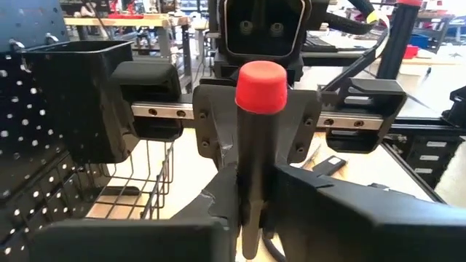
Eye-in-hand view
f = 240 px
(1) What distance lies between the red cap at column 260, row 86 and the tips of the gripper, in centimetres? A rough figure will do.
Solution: 5 cm
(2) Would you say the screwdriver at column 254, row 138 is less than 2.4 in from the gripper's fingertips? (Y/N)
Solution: Y
